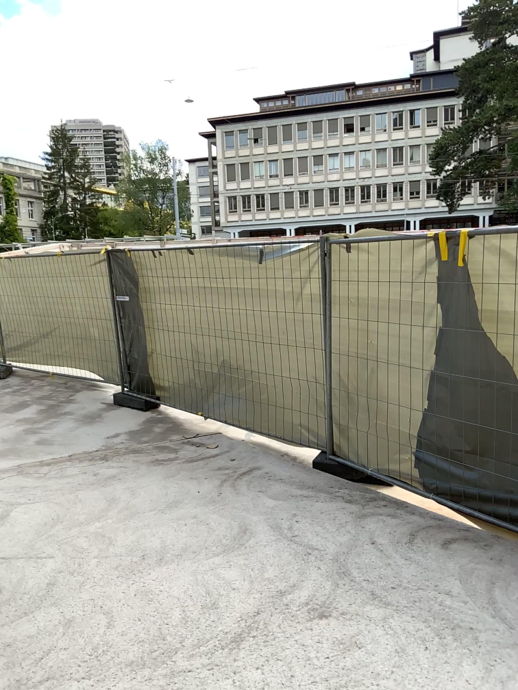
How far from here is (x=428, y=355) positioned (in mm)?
4121

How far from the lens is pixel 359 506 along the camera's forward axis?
387 cm

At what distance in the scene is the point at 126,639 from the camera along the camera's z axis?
2.51 meters

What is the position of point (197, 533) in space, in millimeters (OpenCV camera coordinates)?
(-390, 1179, 3551)

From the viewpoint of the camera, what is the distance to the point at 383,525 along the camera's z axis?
354 centimetres

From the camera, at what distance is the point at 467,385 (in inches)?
146

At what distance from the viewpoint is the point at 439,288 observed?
12.3 feet

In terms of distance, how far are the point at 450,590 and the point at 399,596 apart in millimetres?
254

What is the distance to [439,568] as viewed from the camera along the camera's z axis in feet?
9.74

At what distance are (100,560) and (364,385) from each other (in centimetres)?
238

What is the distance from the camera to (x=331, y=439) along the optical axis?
16.1 feet

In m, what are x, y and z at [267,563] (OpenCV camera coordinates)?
(0.04, 1.20, 3.12)

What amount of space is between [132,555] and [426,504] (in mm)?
1955

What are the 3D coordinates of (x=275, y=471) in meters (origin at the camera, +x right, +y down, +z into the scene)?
(0.12, 1.05, 4.70)

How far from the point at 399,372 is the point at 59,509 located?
267cm

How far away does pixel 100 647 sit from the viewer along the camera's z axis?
2.46 meters

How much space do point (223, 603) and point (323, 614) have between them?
479 mm
